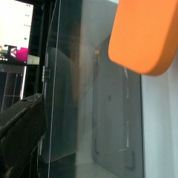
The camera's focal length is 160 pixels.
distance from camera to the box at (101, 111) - 28.9 centimetres
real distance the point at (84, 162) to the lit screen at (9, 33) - 156.1 centimetres
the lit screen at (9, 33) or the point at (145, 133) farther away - the lit screen at (9, 33)
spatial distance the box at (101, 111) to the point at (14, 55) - 149.4 centimetres
